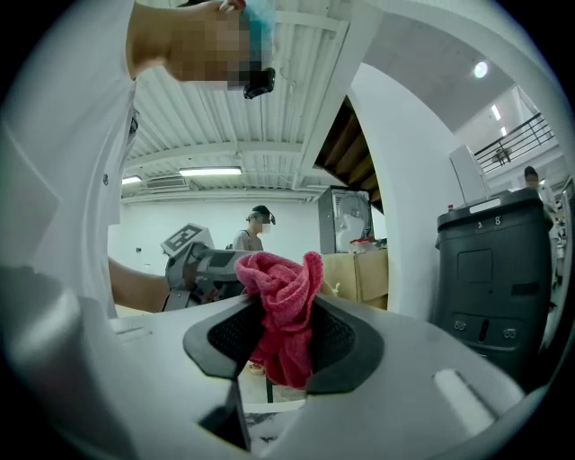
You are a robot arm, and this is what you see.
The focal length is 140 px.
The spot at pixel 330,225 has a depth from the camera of 161 cm.
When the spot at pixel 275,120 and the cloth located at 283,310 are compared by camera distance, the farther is the spot at pixel 275,120.
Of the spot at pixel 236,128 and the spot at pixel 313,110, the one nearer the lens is the spot at pixel 313,110.
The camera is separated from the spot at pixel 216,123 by 154 cm.
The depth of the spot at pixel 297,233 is 354 cm.
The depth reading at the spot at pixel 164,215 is 312 cm.
